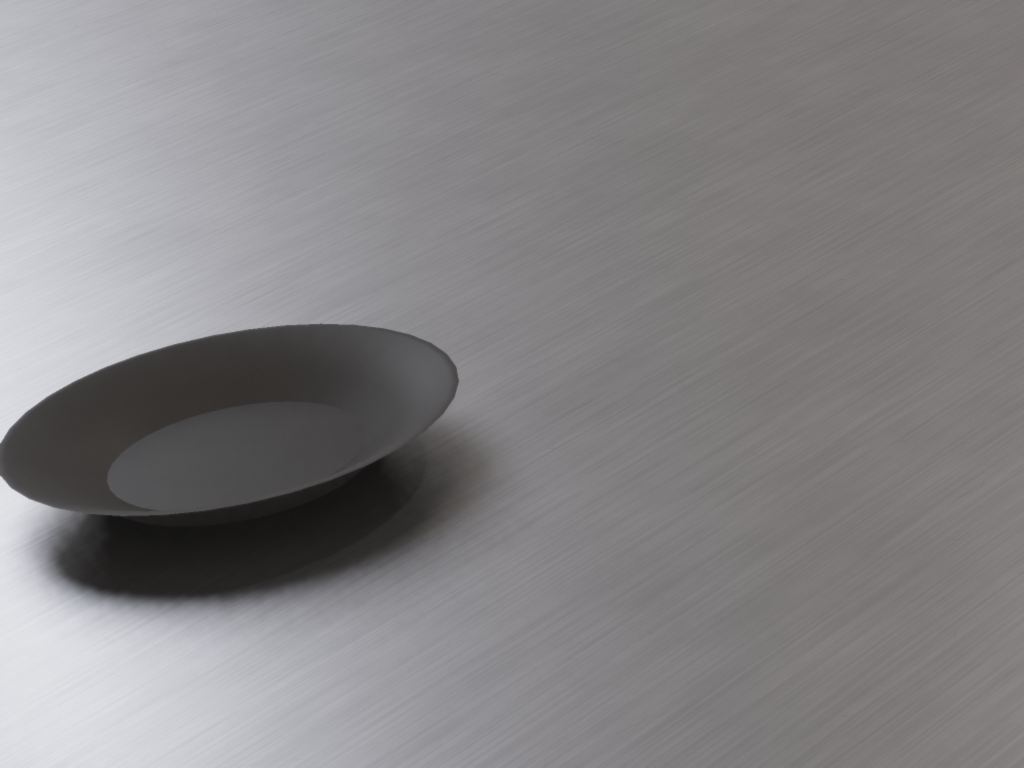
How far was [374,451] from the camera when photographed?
0.988 metres

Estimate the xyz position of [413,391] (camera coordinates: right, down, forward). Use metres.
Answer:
(-0.034, 0.003, 1.026)

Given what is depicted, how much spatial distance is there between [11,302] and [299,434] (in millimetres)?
239

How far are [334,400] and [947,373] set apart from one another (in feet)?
0.716

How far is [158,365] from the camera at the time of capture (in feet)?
3.539

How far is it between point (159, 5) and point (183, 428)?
0.659 m

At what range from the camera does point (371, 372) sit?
41.48 inches

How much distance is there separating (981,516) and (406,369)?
9.30 inches

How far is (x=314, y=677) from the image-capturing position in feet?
2.840

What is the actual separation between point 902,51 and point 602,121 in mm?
148

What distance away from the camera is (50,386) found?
112.4 centimetres

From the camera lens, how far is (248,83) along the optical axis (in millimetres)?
1483

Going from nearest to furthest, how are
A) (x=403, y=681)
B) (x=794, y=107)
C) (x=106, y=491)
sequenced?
(x=403, y=681) → (x=106, y=491) → (x=794, y=107)

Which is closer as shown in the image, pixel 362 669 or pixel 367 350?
pixel 362 669

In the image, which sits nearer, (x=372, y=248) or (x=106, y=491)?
(x=106, y=491)

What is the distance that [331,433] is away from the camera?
40.44 inches

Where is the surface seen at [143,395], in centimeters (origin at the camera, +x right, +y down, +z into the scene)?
(-13.4, 0.4, 106.7)

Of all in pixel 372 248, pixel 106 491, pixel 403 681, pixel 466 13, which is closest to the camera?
pixel 403 681

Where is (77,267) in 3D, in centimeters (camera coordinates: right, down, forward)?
(-18.5, -5.0, 125.2)

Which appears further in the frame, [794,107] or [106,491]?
[794,107]

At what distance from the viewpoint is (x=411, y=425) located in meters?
0.994

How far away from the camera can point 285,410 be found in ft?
3.457

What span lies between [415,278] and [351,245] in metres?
0.059
